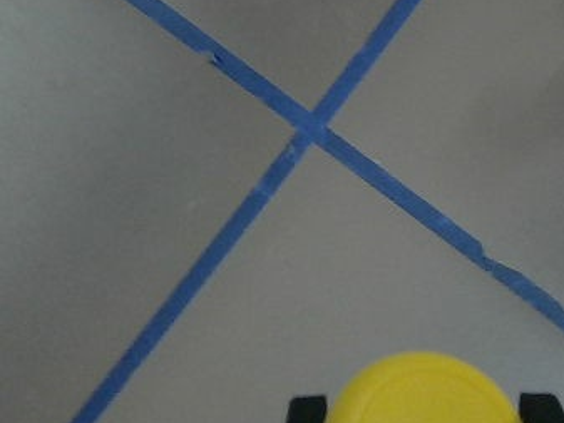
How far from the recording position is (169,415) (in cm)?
40.3

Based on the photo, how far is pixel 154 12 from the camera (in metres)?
0.375

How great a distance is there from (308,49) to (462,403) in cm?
25.9

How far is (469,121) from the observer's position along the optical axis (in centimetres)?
37.8

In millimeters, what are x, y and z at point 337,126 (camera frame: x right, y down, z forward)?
(27, -42, 380)

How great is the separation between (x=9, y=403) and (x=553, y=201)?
28.7 cm

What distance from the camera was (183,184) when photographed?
15.21 inches

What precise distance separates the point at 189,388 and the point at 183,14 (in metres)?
0.184

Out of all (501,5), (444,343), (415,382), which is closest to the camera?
(415,382)

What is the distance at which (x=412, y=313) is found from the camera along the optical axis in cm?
39.2

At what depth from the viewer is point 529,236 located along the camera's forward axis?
0.385 m

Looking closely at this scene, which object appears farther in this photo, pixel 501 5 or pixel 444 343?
pixel 444 343

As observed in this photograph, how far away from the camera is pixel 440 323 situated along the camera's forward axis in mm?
393

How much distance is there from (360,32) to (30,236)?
0.187 metres

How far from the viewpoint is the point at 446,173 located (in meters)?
0.382

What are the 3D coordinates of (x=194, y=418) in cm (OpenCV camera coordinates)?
(-4.3, 10.3, 40.3)

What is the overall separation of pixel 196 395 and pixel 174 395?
1.1 cm

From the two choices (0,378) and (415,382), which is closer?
(415,382)

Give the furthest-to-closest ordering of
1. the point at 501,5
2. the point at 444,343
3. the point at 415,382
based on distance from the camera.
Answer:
the point at 444,343 > the point at 501,5 > the point at 415,382

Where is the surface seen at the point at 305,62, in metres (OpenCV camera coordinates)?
(0.011, -0.072, 0.376)

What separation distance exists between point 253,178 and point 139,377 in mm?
114

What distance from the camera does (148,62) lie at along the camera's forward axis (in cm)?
37.8
